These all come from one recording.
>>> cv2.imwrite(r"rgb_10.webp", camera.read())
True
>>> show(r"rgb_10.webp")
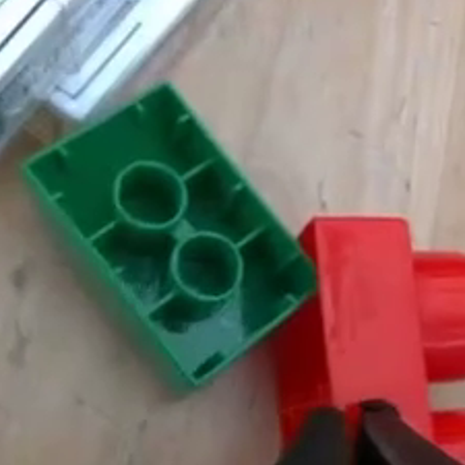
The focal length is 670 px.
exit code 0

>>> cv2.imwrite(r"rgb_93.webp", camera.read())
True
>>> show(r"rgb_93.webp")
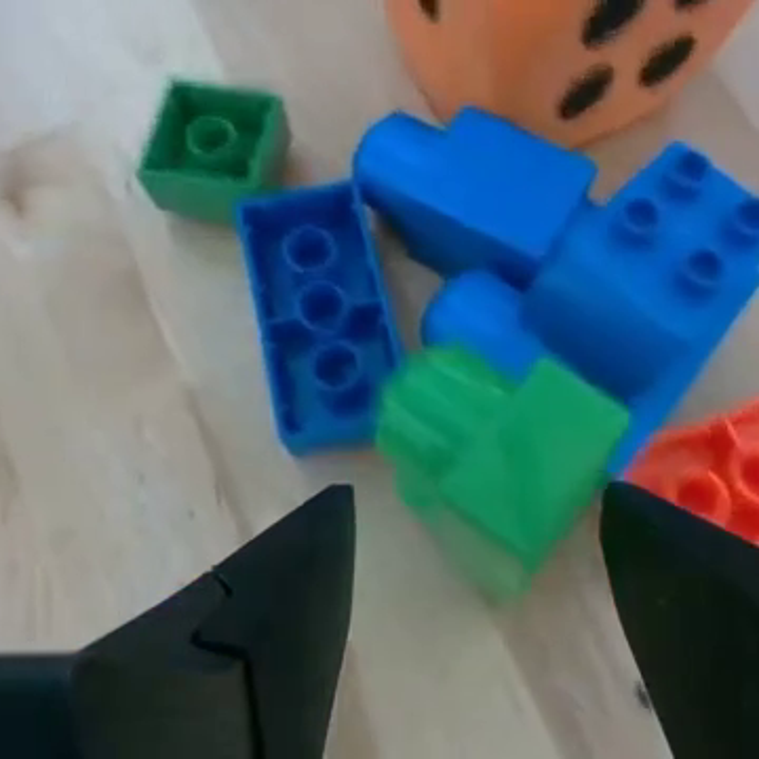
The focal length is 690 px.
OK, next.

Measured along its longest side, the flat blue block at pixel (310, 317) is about 6.7 cm.
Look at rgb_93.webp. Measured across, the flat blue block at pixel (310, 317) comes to 3.2 cm.
